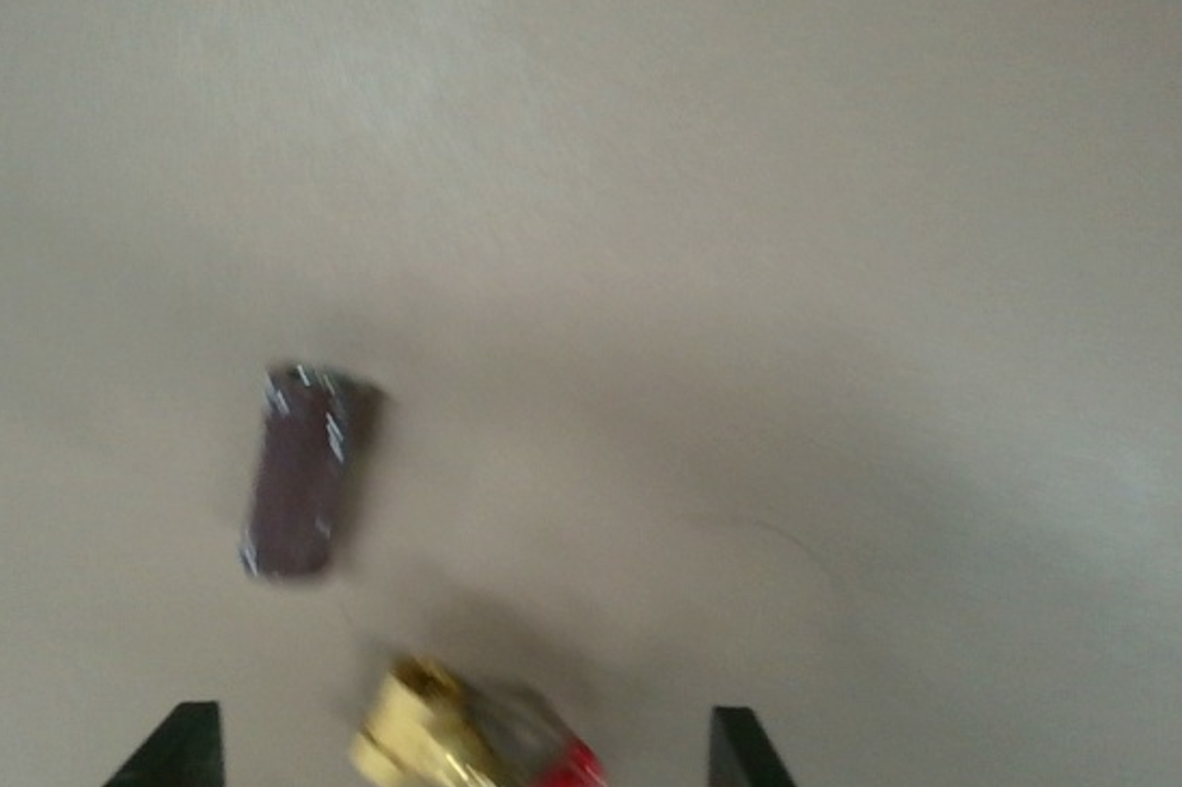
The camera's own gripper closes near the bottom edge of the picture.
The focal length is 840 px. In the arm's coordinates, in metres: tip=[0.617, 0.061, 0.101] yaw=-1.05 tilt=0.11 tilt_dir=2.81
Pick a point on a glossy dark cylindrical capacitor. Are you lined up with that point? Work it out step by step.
Glossy dark cylindrical capacitor: at (318, 406)
Spot straight below the gripper: (513, 578)
Offset right in the image ≈ -0.054 m
Offset up in the image ≈ 0.059 m
Image right, in the arm's axes = (cos(yaw), sin(yaw)) = (cos(-1.05), sin(-1.05)) = (0.498, -0.867)
Image up, in the arm's axes = (-sin(yaw), cos(yaw)) = (0.867, 0.498)
Move = offset right × image right + offset up × image up = -0.054 × (0.498, -0.867) + 0.059 × (0.867, 0.498) = (0.024, 0.076) m
New position = tip + move = (0.617, 0.061) + (0.024, 0.076) = (0.641, 0.137) m
Distance to move = √(0.024² + 0.076²) = 0.080 m
Lined up (within 0.02 m)? 0.080 ≥ 0.02, so no
